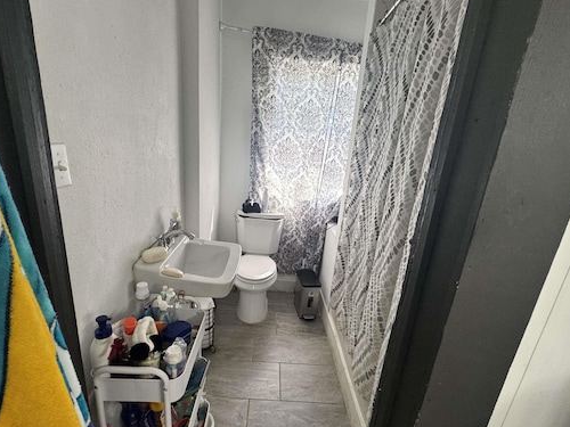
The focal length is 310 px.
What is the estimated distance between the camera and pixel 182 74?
1.66 meters

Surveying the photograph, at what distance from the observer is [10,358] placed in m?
0.26

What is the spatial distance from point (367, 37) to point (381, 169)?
89cm

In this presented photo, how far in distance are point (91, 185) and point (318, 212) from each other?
1.91 metres

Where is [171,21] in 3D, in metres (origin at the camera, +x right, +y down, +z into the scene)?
(-0.53, -0.89, 1.49)

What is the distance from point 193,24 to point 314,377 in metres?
2.06

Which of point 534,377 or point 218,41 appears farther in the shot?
point 218,41

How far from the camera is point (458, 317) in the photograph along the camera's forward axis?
1.40ft

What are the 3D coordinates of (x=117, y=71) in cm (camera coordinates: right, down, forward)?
(-55, -46, 103)

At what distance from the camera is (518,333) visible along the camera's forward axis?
17.5 inches

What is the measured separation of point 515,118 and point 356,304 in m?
1.37

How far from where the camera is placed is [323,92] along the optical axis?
94.9 inches

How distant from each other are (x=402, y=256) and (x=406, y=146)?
0.42 meters

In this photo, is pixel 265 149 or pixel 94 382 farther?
pixel 265 149

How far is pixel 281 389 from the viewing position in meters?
1.69

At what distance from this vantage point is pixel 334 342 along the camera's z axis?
200 cm

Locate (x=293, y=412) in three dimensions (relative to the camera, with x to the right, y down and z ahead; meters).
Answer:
(0.04, 1.07, 1.55)

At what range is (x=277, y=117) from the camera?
2431 mm

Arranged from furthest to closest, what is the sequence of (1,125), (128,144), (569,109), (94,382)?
(128,144) → (94,382) → (1,125) → (569,109)

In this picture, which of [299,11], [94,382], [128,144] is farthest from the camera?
[299,11]

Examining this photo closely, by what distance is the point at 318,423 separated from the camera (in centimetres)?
151

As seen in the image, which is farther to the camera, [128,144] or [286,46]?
[286,46]

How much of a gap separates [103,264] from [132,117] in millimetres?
549
